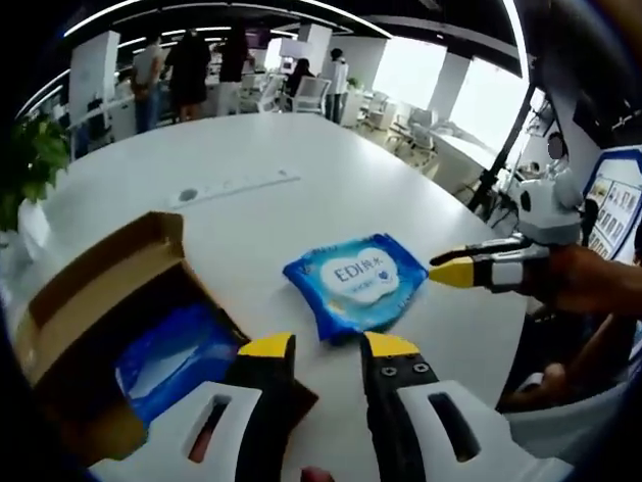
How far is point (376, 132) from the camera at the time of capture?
13.161 ft

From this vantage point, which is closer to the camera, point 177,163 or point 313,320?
point 313,320

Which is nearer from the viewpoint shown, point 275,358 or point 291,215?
point 275,358

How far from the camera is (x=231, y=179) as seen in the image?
0.409 meters

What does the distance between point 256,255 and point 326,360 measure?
165 mm

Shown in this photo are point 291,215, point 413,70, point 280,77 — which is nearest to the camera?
point 291,215

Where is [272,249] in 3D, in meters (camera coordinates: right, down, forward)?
(-0.070, 0.012, 0.302)

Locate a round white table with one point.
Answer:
[302, 190]

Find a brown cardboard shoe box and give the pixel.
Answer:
[93,302]

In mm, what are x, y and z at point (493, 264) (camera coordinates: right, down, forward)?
(160, 23, 153)

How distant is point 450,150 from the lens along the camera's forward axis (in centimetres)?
165.9

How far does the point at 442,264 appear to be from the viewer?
200 mm

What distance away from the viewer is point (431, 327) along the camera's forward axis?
254 mm

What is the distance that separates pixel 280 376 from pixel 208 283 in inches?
8.32

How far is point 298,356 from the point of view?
204mm

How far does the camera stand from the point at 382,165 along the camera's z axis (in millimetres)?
618

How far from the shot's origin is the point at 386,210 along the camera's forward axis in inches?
17.11

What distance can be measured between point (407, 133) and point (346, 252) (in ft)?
12.984

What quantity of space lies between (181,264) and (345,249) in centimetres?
19.6

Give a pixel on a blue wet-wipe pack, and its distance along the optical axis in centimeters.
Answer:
[355, 282], 24.5 centimeters
